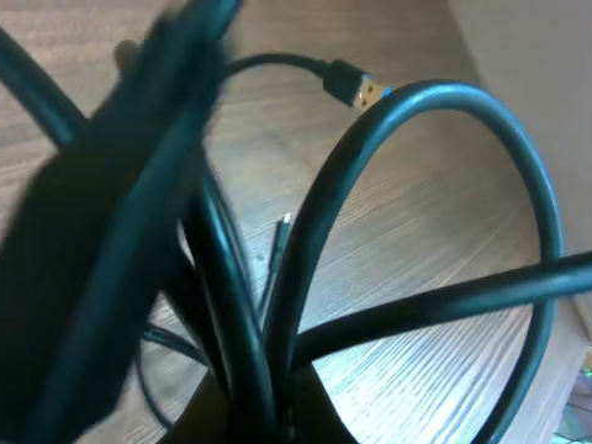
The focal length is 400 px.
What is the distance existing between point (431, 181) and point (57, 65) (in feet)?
1.428

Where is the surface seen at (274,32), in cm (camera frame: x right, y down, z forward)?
(-2.3, -19.7, 41.4)

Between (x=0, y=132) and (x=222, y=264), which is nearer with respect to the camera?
(x=222, y=264)

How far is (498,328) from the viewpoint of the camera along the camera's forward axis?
556 mm

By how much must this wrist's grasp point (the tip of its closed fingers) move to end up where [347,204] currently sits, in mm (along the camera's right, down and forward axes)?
(61, -53, 328)

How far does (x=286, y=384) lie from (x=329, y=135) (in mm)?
379

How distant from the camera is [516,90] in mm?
684

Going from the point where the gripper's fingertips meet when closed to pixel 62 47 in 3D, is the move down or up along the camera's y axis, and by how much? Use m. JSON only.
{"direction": "up", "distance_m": 0.160}

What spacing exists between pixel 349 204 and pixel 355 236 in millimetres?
34

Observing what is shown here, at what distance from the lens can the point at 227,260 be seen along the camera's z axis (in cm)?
7.1

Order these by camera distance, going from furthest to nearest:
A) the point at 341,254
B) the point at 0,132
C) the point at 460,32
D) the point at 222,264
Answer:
1. the point at 460,32
2. the point at 341,254
3. the point at 0,132
4. the point at 222,264

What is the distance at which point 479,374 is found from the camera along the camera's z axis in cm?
50.4

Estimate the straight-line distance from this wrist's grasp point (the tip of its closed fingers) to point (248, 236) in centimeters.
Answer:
24.5

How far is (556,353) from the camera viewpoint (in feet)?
2.114

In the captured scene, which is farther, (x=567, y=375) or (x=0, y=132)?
(x=567, y=375)

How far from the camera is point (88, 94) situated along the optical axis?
278 millimetres

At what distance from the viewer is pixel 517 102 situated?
2.258 ft

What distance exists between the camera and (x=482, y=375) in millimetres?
509

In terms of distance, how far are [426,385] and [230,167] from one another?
31.1cm

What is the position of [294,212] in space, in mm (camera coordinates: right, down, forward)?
(-3, -9, 375)

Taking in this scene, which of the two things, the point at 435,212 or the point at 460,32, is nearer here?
the point at 435,212

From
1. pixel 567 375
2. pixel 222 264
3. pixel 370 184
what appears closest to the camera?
pixel 222 264

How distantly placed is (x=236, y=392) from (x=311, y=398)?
14 millimetres

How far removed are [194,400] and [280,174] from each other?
0.319 meters

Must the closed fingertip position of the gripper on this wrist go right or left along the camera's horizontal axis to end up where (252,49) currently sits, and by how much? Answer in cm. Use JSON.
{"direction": "left", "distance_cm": 3.5}

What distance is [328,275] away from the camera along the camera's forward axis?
0.384 metres

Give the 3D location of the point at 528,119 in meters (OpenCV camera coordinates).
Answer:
(0.381, -0.170, 0.686)
